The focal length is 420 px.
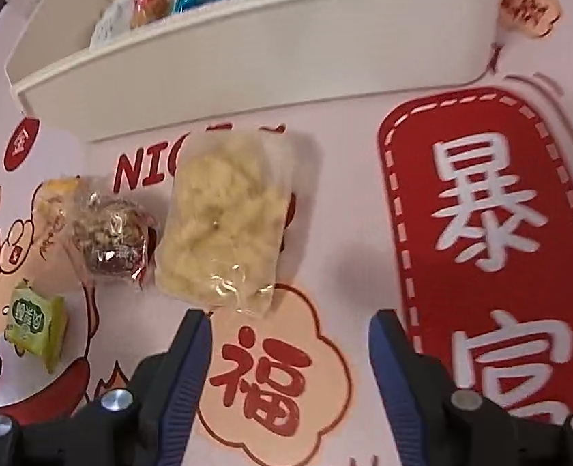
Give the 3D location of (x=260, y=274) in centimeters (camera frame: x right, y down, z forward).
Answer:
(-1.2, 1.8, 18.4)

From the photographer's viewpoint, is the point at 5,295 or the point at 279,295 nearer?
the point at 279,295

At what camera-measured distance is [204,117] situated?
252 mm

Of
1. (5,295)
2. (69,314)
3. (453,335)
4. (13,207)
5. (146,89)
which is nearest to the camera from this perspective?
(453,335)

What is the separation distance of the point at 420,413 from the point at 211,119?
22.3 cm

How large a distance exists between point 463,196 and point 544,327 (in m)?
0.073

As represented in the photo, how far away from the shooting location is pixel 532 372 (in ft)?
0.492

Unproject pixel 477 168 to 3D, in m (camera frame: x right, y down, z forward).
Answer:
(0.093, -0.031, 0.188)

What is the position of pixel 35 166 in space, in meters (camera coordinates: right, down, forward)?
(-0.222, -0.056, 0.317)

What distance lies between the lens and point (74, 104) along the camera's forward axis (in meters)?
0.235

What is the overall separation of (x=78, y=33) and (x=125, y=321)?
0.786ft

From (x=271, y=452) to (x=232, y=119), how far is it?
0.190 m

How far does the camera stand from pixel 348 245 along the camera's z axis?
0.653 feet

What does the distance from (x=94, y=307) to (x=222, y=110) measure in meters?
0.146

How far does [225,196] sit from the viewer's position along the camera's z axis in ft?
0.639

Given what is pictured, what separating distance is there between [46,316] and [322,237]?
178mm

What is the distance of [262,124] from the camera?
241mm

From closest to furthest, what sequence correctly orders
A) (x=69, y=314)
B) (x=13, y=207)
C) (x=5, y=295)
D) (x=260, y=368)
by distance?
(x=260, y=368) < (x=69, y=314) < (x=5, y=295) < (x=13, y=207)

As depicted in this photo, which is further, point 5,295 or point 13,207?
point 13,207

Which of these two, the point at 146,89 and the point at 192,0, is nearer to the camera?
the point at 146,89

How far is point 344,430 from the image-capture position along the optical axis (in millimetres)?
171

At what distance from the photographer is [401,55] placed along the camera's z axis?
182mm

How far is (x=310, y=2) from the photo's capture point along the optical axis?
152 mm
